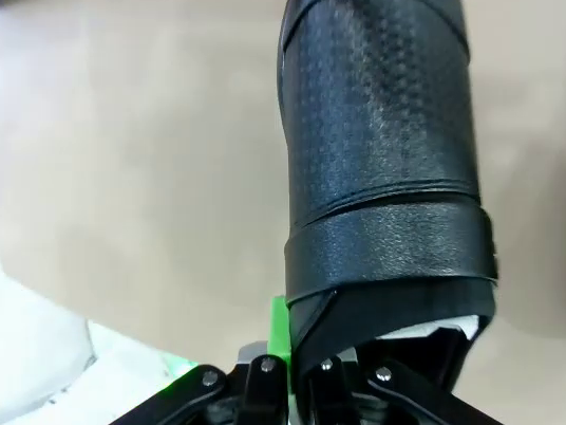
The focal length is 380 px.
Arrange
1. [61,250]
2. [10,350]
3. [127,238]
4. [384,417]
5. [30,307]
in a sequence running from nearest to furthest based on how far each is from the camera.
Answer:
[384,417], [127,238], [61,250], [10,350], [30,307]

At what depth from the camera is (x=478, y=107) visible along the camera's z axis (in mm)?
222

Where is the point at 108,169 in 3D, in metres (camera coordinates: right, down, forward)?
(-0.168, -0.041, 0.343)

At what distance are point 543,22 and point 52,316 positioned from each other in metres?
1.66

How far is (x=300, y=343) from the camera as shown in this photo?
0.11 metres

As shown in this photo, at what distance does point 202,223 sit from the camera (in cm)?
31.8

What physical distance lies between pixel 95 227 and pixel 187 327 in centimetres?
14.0

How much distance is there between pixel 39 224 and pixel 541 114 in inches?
20.36

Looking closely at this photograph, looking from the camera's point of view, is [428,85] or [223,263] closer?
[428,85]

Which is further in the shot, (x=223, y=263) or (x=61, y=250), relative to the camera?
(x=61, y=250)

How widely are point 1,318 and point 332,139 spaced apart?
1.58 metres

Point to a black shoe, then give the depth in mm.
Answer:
(376, 151), 106 mm

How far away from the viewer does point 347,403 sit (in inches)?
3.46

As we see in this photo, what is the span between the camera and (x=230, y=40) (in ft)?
0.88

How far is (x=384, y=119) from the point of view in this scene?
0.11 metres

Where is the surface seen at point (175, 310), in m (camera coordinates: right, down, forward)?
(-0.104, 0.094, 0.354)

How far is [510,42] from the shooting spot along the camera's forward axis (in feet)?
0.66

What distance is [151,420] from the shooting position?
0.269 ft
